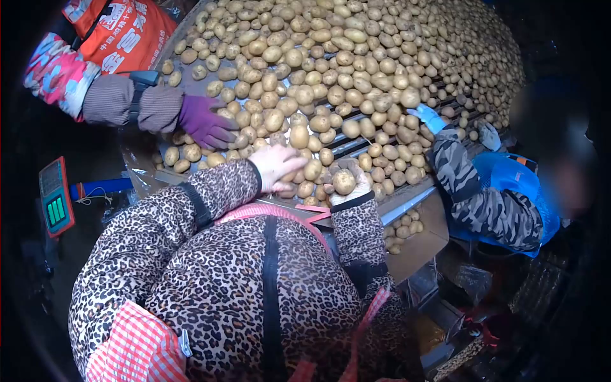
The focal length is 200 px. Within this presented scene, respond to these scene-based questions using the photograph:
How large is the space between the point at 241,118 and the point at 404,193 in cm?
47.5

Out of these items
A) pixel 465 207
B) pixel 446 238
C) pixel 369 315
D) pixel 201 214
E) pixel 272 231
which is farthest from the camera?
pixel 446 238

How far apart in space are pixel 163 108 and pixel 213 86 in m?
0.178

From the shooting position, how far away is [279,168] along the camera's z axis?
40.4 cm

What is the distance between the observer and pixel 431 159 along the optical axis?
432 millimetres

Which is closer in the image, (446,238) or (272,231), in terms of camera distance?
(272,231)

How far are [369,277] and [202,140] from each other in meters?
0.456

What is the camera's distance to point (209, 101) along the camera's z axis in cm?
36.7

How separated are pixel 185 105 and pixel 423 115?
57.8cm

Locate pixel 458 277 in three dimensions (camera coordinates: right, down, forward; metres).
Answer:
(1.367, 0.725, 1.163)

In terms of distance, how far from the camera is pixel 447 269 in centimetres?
142.3

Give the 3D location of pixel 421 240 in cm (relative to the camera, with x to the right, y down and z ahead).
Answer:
(47.7, 18.3, 65.1)

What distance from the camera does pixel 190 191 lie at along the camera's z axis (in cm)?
29.4

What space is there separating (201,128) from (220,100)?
83 millimetres

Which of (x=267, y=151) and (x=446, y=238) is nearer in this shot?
(x=267, y=151)

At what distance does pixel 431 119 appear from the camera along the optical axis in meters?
0.417

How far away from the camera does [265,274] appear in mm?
193

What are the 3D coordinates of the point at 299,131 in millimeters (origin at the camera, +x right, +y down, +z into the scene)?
(-2, -141, 430)

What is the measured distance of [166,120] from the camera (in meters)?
0.301

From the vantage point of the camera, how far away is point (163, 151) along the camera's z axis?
0.448 metres

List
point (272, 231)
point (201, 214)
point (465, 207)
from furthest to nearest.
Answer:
point (465, 207)
point (201, 214)
point (272, 231)

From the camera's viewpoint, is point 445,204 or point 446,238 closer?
point 445,204

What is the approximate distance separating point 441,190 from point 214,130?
64.1 centimetres
